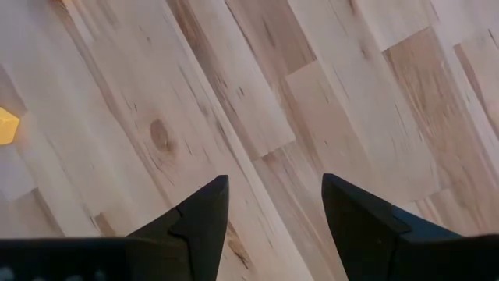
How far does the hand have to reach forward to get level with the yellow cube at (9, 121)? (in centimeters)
The remaining forward travel before the fingers are even with the yellow cube at (9, 121) is 14.5 centimeters.
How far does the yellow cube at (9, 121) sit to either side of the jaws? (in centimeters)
Seen from the wrist camera, the yellow cube at (9, 121) is offset from the fingertips by 25.4 centimeters left.
